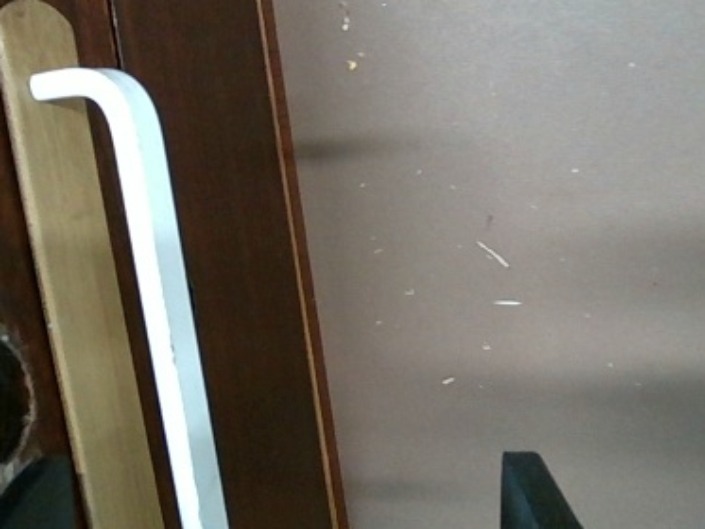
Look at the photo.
- What's the distance from my viewpoint to the handle located at (150, 291) in cm? Leave out the unit.
= 19.4
- What's the distance from my viewpoint to pixel (405, 444) in cm? Leave out the unit.
= 36.1
- What's the distance from my viewpoint to pixel (620, 104) in cm? Leave out the unit.
= 28.6
- What's the distance from my viewpoint to pixel (297, 318) in cm? Leave out the unit.
= 34.5
- What's the distance from my viewpoint to pixel (36, 150) in cm? Leave out the unit.
= 19.2
- What's the distance from my viewpoint to pixel (74, 261) in cm? Leave out the unit.
= 20.5
- Estimate the distance from the camera to pixel (647, 339). (in cm) Leave out the unit.
= 30.6
- Where along the depth axis is pixel (246, 210), counting from the camera in cm? Leave out the unit.
= 30.5
